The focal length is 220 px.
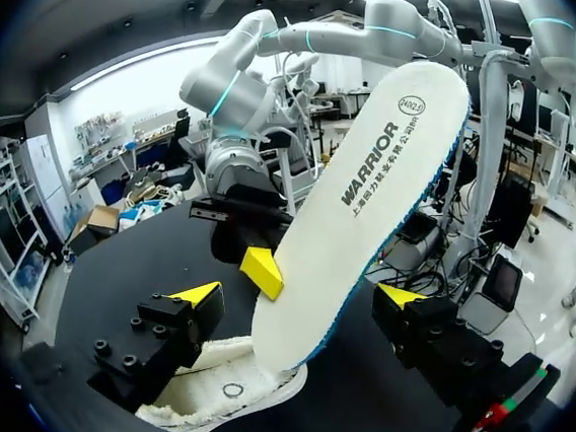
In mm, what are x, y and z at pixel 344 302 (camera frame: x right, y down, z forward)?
(28, 44, 99)

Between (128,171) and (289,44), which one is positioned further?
(128,171)

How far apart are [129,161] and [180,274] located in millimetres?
4302

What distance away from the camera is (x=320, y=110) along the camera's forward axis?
6.982 feet

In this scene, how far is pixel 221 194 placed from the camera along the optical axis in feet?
0.73

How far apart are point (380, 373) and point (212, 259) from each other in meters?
0.34

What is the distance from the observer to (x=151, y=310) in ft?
0.20

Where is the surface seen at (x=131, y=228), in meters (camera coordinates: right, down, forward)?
(-0.487, 0.042, 0.536)

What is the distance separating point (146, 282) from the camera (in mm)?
347

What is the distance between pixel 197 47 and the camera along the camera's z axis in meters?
3.17

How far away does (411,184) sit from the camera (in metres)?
0.08

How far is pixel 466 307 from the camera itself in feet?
2.11

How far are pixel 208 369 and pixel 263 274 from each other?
16.8 centimetres

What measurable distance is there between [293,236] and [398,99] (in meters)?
0.11

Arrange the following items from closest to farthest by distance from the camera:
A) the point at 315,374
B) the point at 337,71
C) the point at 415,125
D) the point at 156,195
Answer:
the point at 415,125 → the point at 315,374 → the point at 156,195 → the point at 337,71

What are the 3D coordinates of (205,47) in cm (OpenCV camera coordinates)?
(-182.5, -355.8, 325.6)

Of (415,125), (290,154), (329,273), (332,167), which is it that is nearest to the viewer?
(415,125)

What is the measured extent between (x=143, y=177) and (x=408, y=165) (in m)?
1.39

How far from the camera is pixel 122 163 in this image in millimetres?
3196

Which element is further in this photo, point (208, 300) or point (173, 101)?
point (173, 101)

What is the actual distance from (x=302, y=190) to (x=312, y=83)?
0.91 m

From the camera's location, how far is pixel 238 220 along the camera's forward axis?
0.21 m

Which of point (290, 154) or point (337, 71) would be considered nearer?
point (290, 154)
